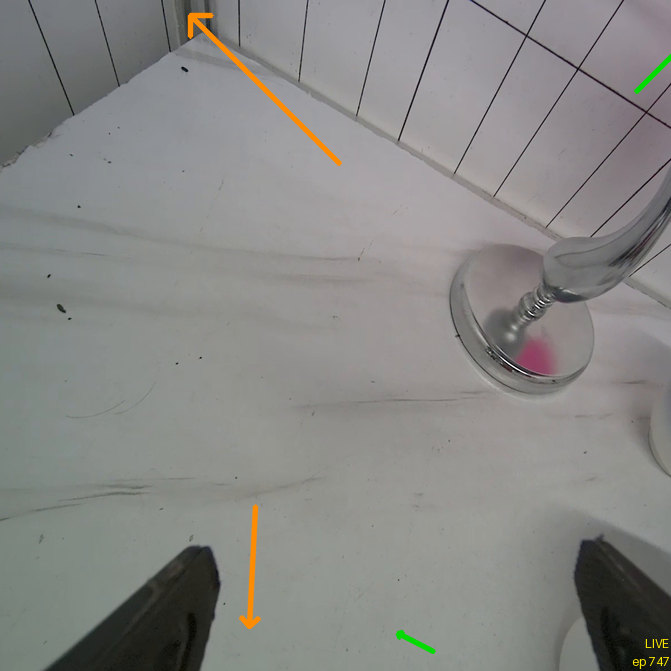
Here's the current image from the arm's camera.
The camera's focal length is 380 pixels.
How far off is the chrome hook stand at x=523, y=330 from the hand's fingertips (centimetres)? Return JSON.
{"value_cm": 28.7}
